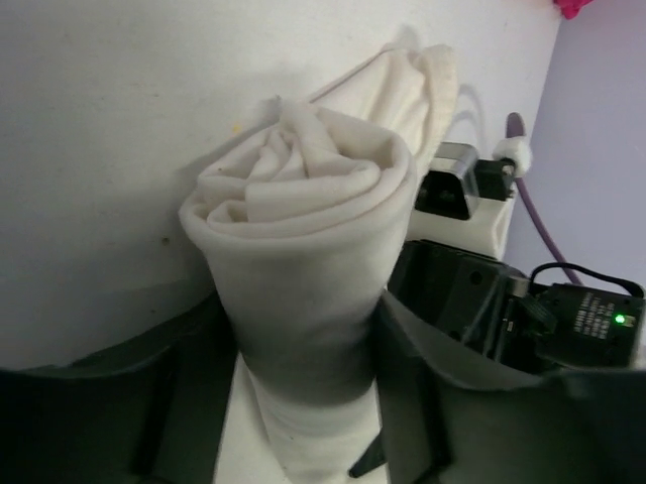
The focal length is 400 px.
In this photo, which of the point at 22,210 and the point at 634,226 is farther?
the point at 634,226

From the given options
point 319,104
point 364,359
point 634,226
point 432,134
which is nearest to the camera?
point 364,359

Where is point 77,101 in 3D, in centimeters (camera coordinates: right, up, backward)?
(-5.6, 3.3, -8.9)

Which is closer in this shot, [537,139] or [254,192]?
[254,192]

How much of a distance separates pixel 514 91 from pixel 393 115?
0.320 meters

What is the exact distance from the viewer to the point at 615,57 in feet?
1.826

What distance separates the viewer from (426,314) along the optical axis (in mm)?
214

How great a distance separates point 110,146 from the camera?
9.8cm

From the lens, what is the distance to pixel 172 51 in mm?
104

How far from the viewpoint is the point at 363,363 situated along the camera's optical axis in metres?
0.132

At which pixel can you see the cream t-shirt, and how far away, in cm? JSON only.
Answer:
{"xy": [303, 252], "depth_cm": 9.1}

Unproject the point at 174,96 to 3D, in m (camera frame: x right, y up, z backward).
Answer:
(-0.041, 0.041, -0.108)

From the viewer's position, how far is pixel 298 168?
4.34 inches

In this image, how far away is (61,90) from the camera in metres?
0.086

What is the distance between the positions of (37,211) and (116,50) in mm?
42

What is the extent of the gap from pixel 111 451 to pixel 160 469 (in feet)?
0.067

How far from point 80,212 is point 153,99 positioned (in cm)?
3.5

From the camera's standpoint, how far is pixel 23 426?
47 millimetres
